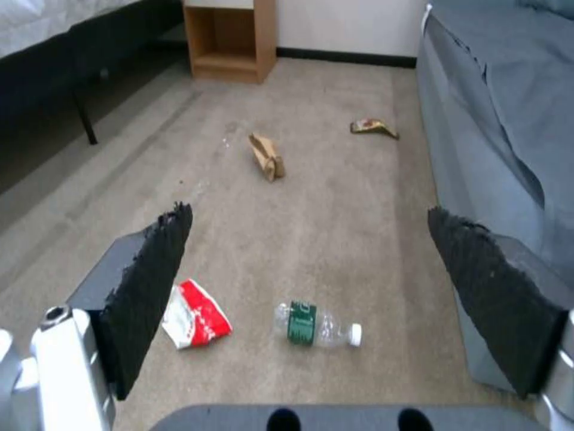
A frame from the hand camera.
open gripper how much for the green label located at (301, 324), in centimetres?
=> 5.1
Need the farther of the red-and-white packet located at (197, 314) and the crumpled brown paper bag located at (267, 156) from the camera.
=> crumpled brown paper bag
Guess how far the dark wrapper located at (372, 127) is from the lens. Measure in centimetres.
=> 118.5
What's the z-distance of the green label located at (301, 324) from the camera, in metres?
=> 0.577
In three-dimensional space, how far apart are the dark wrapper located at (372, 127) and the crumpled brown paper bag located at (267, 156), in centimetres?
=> 47.1
